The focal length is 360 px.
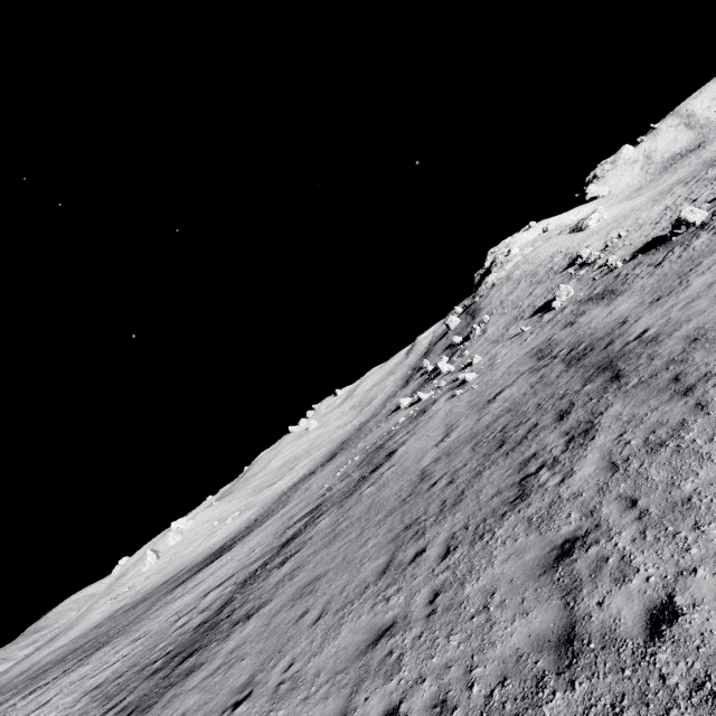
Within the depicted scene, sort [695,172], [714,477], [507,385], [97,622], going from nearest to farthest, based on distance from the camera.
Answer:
[714,477] → [507,385] → [97,622] → [695,172]

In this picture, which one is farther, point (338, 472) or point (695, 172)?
point (695, 172)

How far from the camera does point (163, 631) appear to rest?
19078 millimetres

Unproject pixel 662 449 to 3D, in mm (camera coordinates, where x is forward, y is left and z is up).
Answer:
(6902, -5878, -1758)

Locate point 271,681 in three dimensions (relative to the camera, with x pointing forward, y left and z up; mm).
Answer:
(8352, 2023, -7556)

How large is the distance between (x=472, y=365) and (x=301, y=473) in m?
36.9

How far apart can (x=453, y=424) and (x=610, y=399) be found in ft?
33.3

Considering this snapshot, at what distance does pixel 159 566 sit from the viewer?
2146 inches

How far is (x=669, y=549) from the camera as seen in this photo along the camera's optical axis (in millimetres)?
4941

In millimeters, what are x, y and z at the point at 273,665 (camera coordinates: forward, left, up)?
(8961, 2114, -7687)

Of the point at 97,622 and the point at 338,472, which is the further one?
the point at 97,622

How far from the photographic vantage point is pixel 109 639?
2683 centimetres

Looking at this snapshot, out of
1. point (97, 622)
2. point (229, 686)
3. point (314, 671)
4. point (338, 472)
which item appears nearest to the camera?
point (314, 671)

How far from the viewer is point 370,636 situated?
7.50 metres

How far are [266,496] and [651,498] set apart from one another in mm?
61451

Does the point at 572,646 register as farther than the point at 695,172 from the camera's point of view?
No

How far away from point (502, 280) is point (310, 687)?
78.8 meters

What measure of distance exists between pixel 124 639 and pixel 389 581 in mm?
24886

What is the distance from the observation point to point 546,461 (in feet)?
30.8

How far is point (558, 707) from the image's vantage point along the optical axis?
160 inches

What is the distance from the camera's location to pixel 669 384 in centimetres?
892

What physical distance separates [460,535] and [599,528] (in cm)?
347

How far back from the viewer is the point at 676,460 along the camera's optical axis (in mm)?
6402
